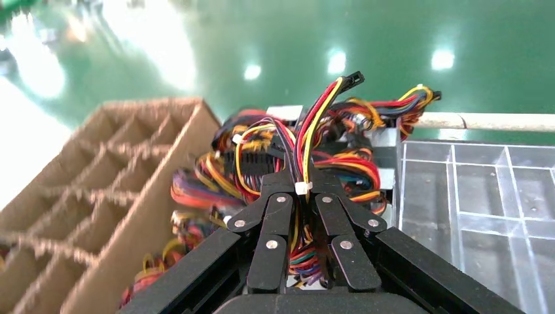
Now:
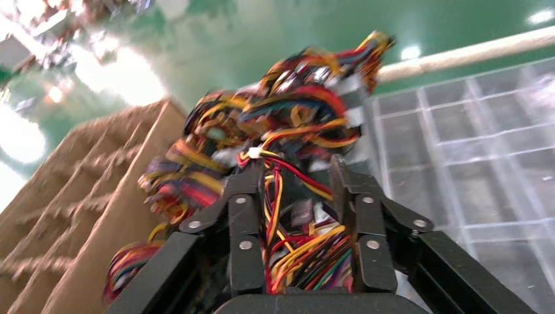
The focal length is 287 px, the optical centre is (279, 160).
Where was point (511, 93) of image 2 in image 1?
[546, 169]
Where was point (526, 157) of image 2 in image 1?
[542, 243]
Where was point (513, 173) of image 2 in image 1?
[526, 257]
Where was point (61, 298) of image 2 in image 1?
[81, 299]
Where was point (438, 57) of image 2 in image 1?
[479, 117]
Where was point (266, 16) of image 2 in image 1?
[310, 16]
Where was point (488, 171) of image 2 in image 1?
[502, 248]
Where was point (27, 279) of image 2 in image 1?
[47, 261]
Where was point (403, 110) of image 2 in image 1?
[431, 160]
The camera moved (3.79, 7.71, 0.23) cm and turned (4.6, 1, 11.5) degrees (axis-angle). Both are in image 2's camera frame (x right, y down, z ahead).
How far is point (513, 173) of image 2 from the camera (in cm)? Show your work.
Same point in image 1: (526, 257)
Lens distortion: small
Corrected for the turn = (526, 257) rotated by (-4.6, -1, -11.5) degrees = (540, 230)
Parallax in y = 230 − 173 = 57 px
Pixels from centre = 230 − 160 = 70 px
Depth = (focal length × move down − pixels from centre × move ahead) ÷ parallax = (287 × 7.71 − 70 × 0.23) ÷ 57 = (2212.77 − 16.1) ÷ 57 = 2196.67 ÷ 57 = 38.5 cm
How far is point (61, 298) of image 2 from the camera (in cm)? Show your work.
Same point in image 1: (81, 299)
Lens distortion: small
Corrected for the turn = (81, 299) rotated by (-4.6, -1, -11.5) degrees = (100, 371)
Parallax in y = 371 − 298 = 73 px
Pixels from centre = 371 − 160 = 211 px
Depth = (focal length × move down − pixels from centre × move ahead) ÷ parallax = (287 × 7.71 − 211 × 0.23) ÷ 73 = (2212.77 − 48.53) ÷ 73 = 2164.24 ÷ 73 = 29.6 cm
